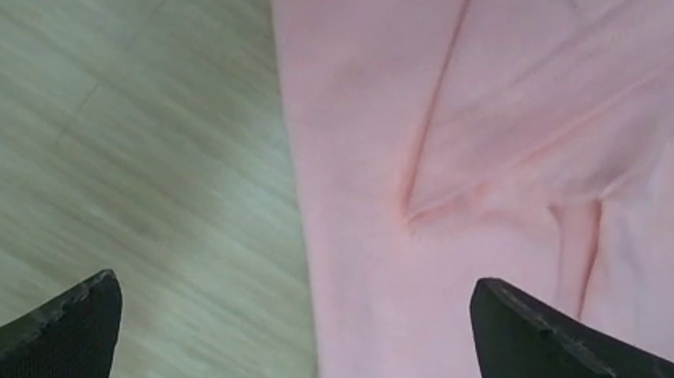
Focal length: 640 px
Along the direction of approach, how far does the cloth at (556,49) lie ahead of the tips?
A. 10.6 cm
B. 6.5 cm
A. 10.6 cm
